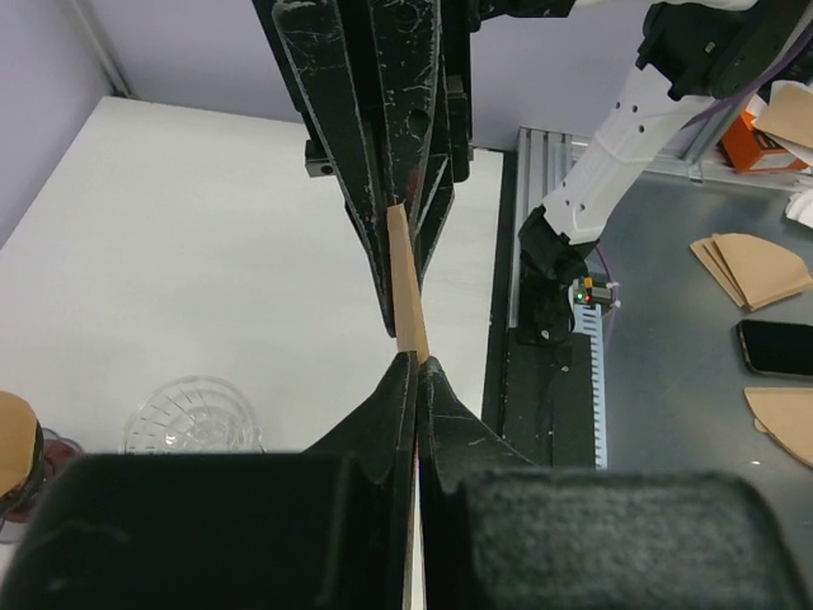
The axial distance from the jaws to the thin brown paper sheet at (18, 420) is 8.9 cm.
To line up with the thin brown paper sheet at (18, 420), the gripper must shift left.
